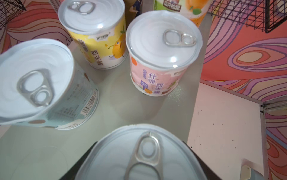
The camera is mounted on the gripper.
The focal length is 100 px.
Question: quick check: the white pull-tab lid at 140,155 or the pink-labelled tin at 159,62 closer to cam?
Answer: the white pull-tab lid

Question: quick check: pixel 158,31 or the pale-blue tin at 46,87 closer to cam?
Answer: the pale-blue tin at 46,87

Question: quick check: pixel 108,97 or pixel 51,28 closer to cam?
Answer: pixel 108,97

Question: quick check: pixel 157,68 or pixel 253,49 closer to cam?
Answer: pixel 157,68

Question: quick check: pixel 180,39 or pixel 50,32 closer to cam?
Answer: pixel 180,39

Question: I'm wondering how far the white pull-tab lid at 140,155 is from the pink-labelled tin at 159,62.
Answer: roughly 0.071 metres

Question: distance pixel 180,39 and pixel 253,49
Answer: roughly 0.473 metres

